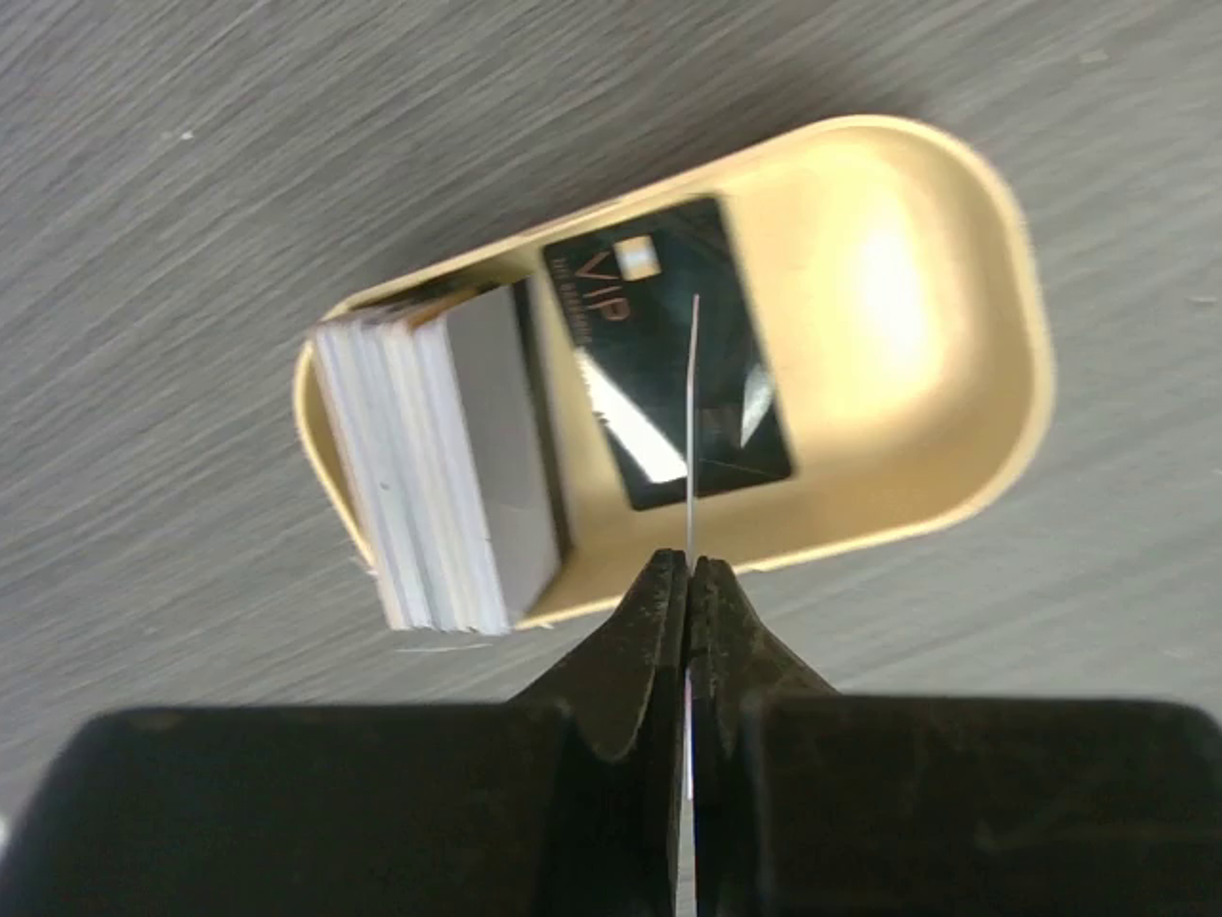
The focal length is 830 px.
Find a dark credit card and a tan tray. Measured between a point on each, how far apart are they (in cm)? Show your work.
Dark credit card: at (634, 268), depth ≈ 23.2 cm
Tan tray: at (875, 224), depth ≈ 22.3 cm
Gap in the image plane ≈ 6.6 cm
Depth gap = 23.2 - 22.3 = 0.9 cm
Straight-line distance = √(gap in the image plane² + depth gap²) = √(6.6² + 0.9²) = 6.7 cm
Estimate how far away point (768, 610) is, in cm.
27.8
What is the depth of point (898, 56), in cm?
20.8
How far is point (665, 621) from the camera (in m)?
0.10
